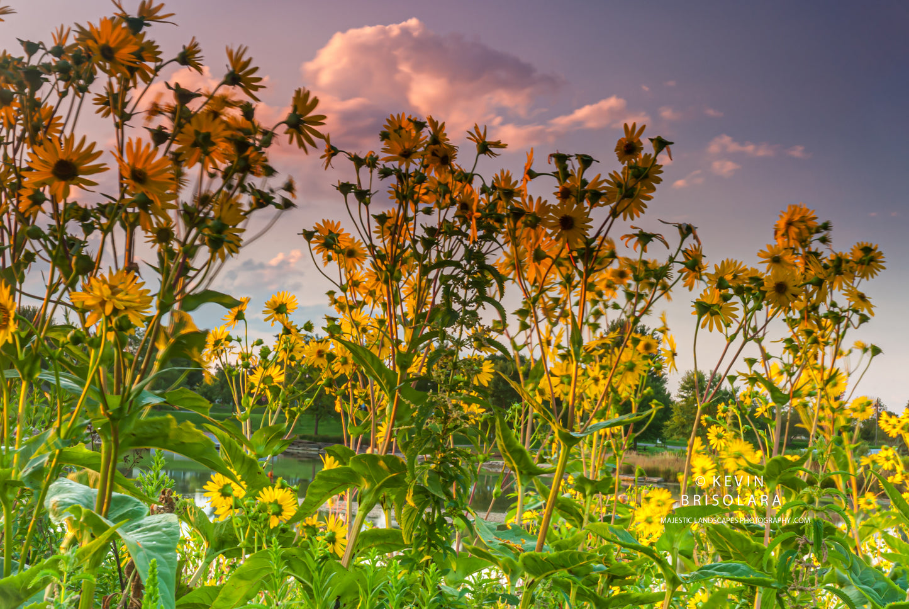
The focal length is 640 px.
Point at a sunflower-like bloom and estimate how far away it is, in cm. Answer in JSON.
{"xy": [114, 296], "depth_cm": 65.1}
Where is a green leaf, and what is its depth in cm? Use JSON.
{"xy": [173, 441], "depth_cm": 70.0}
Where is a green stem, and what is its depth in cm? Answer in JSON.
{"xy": [553, 497], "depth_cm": 87.9}
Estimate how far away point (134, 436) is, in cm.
68.9
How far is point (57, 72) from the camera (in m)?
0.840
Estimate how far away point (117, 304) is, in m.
0.649
